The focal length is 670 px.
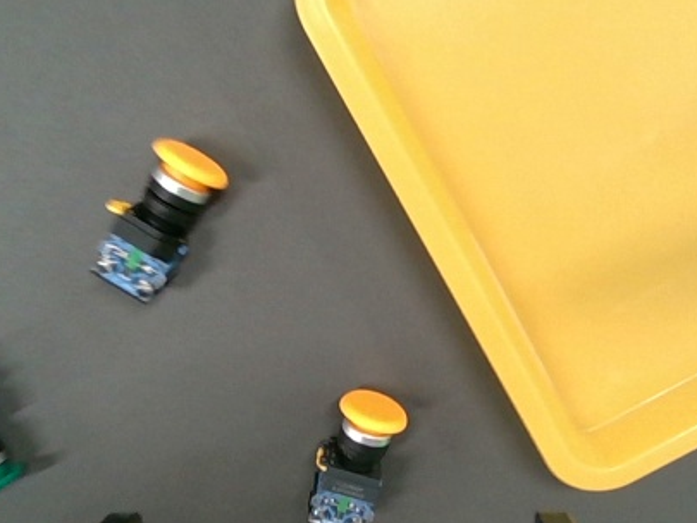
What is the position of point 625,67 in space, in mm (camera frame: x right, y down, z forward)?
(145, -101, 348)

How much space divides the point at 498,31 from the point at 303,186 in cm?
12.8

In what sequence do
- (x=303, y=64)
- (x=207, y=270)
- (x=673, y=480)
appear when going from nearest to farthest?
(x=303, y=64) < (x=207, y=270) < (x=673, y=480)

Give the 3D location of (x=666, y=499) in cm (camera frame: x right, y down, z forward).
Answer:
(20.1, 15.0, 40.4)

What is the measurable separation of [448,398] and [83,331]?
21.3cm

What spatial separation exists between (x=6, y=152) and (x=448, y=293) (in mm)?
249

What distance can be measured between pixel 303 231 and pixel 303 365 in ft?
0.257

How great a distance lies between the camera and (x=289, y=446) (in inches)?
15.55

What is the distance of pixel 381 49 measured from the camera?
0.346 metres

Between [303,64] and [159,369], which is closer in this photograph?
[303,64]

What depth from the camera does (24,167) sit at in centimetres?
36.1

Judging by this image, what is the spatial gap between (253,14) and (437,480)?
0.932ft

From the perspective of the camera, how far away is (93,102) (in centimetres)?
35.4

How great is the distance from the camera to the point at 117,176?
1.188ft

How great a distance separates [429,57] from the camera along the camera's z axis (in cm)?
34.6

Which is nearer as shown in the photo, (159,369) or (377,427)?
(377,427)

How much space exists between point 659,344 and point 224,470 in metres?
0.269

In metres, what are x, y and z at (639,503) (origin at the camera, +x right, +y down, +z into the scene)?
(0.183, 0.152, 0.404)

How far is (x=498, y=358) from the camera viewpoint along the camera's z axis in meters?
0.350

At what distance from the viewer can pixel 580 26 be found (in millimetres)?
344

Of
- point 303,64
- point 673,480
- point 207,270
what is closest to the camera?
point 303,64

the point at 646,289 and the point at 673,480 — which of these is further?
the point at 673,480

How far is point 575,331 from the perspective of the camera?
37.8 cm
